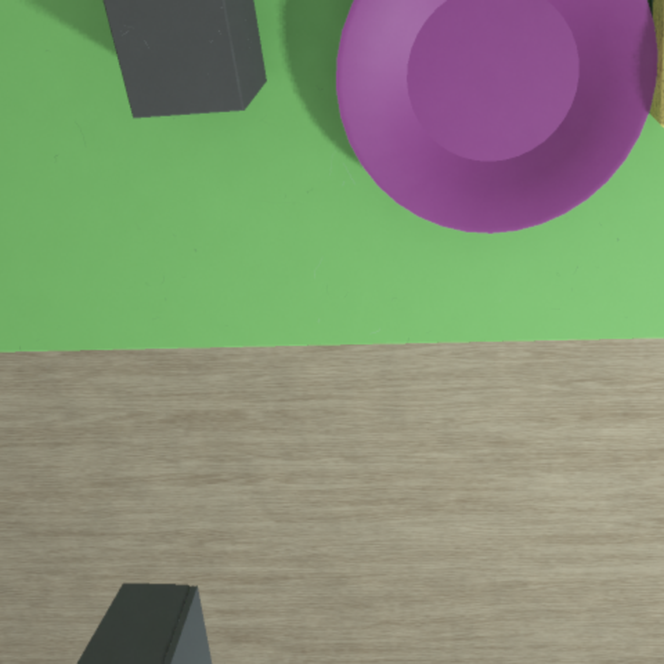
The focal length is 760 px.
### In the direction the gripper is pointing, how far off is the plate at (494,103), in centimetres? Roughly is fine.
Around 31 cm.

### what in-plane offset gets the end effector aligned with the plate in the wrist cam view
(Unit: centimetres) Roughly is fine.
2 cm right; 1 cm up.

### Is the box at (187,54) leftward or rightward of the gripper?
Left.

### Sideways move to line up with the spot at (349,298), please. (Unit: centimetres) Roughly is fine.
6 cm left.

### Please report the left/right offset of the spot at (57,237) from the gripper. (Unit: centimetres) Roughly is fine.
21 cm left.

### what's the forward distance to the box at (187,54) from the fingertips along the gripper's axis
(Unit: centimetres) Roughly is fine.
Around 25 cm.

